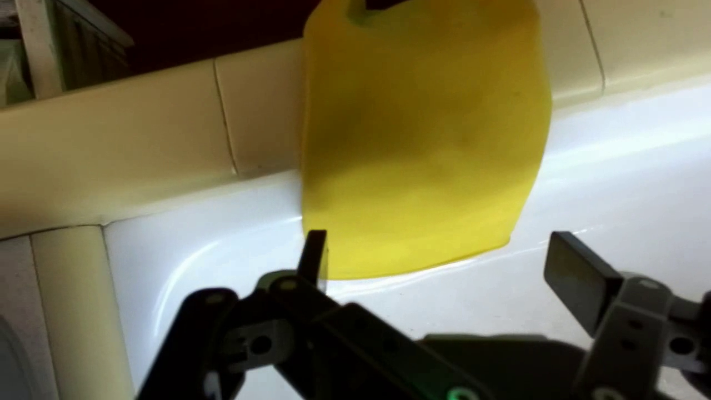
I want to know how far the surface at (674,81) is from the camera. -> I'd say 17.2 cm.
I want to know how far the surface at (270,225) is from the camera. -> I'd say 20.0 cm.
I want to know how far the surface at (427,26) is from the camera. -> I'd say 16.4 cm.
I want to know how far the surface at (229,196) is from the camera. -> I'd say 18.3 cm.
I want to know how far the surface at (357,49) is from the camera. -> I'd say 16.0 cm.
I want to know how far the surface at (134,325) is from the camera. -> I'd say 19.9 cm.
